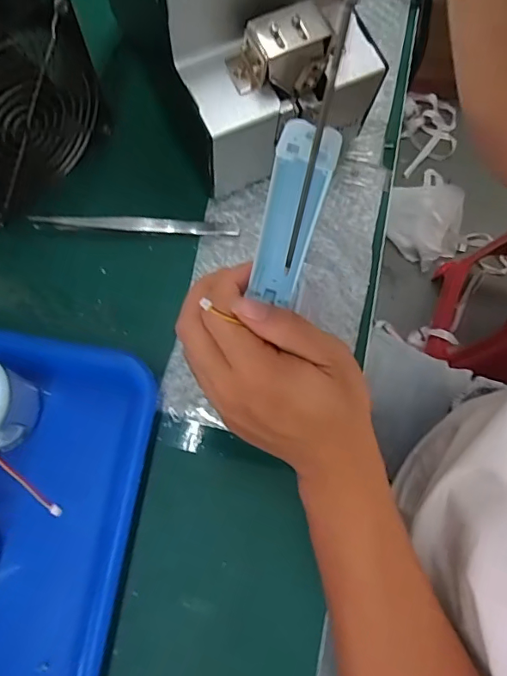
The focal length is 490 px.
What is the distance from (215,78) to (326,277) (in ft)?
0.48

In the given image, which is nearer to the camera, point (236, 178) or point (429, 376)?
point (236, 178)

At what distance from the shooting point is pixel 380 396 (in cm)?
48.1

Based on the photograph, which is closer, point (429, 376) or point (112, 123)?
point (112, 123)

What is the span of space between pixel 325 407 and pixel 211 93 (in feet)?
0.64

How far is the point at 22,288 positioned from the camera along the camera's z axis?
344mm

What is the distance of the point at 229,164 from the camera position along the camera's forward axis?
0.37 metres

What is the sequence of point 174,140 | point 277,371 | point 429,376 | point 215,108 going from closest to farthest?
1. point 277,371
2. point 215,108
3. point 174,140
4. point 429,376

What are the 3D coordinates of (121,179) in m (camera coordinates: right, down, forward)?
(-0.102, -0.122, 0.379)

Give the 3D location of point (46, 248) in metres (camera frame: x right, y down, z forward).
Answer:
(-0.147, -0.063, 0.349)

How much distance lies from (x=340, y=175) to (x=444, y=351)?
68.9 cm

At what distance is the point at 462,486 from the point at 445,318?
89.4 centimetres

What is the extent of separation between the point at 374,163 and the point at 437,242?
83.4cm

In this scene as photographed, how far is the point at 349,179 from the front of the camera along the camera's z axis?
0.37m

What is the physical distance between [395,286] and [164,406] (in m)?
0.91

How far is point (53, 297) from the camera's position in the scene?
1.130 ft

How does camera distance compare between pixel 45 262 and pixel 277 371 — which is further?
pixel 45 262

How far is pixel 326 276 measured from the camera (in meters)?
0.35

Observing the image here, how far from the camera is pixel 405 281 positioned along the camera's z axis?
1.14m

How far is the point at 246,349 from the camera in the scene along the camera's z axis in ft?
0.84

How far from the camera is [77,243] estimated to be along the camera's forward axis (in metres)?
0.35

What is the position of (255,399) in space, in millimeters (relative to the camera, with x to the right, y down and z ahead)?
(1, 33, 260)

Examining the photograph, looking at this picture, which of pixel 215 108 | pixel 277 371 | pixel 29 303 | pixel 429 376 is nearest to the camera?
pixel 277 371
